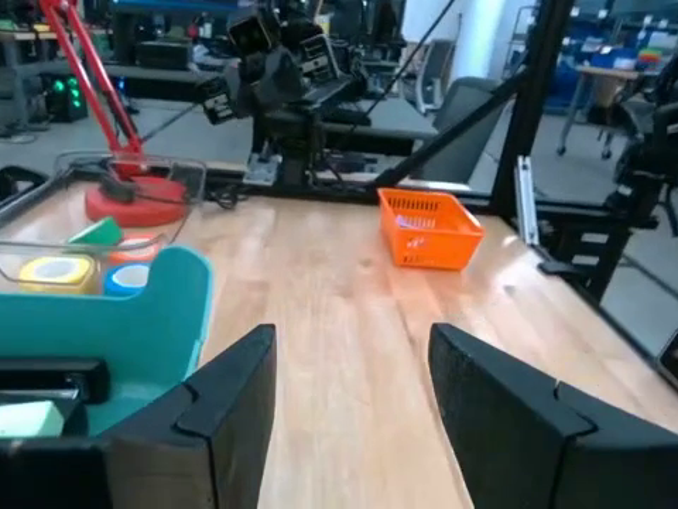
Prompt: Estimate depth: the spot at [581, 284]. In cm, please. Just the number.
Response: 61.2

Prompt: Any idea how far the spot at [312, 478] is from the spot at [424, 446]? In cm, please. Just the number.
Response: 8.6

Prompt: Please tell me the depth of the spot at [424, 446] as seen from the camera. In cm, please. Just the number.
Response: 32.7

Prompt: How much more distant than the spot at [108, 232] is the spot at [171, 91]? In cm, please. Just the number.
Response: 55.2

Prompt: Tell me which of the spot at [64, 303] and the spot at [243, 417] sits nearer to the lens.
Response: spot at [243, 417]

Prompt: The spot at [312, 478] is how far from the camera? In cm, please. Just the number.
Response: 28.9

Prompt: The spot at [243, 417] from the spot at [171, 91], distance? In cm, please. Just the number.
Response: 110.5

